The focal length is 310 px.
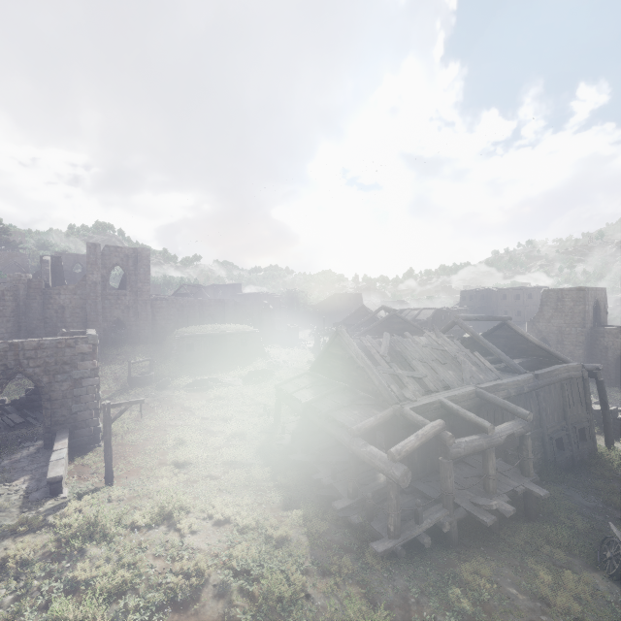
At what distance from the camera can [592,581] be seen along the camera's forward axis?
365 inches

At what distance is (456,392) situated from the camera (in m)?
14.7

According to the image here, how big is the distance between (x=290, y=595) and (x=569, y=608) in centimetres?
765

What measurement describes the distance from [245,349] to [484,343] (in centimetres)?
2293

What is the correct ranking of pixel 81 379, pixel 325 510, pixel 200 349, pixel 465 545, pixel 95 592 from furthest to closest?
pixel 200 349, pixel 81 379, pixel 325 510, pixel 465 545, pixel 95 592

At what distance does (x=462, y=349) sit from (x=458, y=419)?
17.3 ft

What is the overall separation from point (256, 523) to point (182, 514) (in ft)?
8.32

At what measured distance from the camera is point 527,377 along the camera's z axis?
54.8 feet

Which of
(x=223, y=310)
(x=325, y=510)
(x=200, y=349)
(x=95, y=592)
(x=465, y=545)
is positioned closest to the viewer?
(x=95, y=592)

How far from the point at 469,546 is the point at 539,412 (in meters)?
9.61

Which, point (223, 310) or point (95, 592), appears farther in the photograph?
point (223, 310)

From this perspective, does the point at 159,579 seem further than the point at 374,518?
No

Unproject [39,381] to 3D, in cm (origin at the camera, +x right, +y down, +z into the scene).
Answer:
(-1272, 334, 1456)

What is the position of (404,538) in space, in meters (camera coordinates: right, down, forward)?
(3.03, 7.35, 10.03)

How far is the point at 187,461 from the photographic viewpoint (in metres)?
15.1

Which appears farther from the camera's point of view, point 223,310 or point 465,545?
point 223,310

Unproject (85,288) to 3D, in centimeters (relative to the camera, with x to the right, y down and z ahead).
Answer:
(-2344, -228, 3241)

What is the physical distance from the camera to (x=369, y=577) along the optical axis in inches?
351

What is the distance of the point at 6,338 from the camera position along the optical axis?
2800cm

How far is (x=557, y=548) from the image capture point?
1081cm

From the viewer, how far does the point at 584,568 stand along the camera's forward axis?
1009 centimetres

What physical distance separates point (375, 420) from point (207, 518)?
7.18m

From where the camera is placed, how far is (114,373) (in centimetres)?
2714
